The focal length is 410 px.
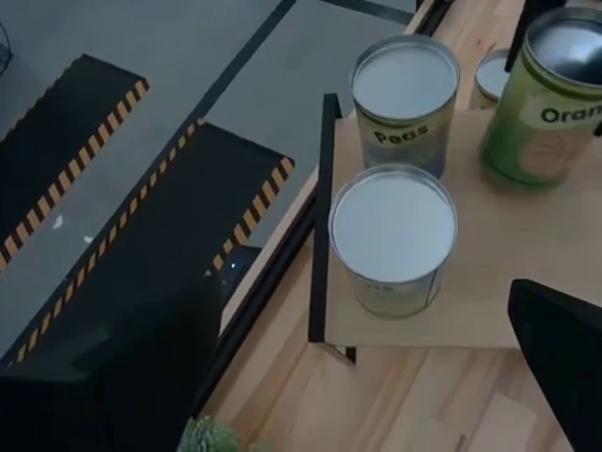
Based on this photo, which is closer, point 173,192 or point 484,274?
point 484,274

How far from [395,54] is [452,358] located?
0.30 meters

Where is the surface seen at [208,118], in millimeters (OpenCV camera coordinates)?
(-381, -449, 1745)

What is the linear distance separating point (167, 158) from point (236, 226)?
455 millimetres

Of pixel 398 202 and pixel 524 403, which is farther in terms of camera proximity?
pixel 524 403

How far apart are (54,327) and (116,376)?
169.1cm

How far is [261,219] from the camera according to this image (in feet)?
4.90

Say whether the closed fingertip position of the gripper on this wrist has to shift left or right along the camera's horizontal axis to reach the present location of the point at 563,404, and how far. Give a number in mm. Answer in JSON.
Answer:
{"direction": "right", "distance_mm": 37}

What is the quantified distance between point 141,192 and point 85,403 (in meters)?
1.71

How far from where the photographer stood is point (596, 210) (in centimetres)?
27.8

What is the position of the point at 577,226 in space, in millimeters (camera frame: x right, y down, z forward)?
(202, 0, 277)

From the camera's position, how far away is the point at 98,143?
5.955 ft

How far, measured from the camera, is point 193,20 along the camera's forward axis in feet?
6.64

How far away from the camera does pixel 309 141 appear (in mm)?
1583

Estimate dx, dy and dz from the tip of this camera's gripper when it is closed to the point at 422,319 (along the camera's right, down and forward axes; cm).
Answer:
(6.5, 4.6, 17.1)

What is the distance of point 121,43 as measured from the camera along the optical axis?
6.781 ft

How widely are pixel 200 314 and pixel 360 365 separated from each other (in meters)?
0.36

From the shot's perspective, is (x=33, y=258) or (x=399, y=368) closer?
(x=399, y=368)

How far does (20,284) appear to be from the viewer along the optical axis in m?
1.61

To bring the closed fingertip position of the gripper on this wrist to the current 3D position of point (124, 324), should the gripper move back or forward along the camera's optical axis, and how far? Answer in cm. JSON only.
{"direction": "back", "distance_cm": 3.1}

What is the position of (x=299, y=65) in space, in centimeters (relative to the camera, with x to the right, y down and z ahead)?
(-0.4, -68.8, 175.7)

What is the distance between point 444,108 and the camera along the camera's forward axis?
9.24 inches

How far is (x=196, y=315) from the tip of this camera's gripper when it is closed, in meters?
0.05

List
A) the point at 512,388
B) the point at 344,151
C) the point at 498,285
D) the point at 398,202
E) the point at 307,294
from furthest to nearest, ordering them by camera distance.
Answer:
the point at 307,294, the point at 512,388, the point at 344,151, the point at 498,285, the point at 398,202

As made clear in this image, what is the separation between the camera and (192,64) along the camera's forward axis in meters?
1.90

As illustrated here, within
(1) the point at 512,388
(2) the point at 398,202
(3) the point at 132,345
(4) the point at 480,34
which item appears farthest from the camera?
(4) the point at 480,34

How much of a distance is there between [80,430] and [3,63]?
8.923ft
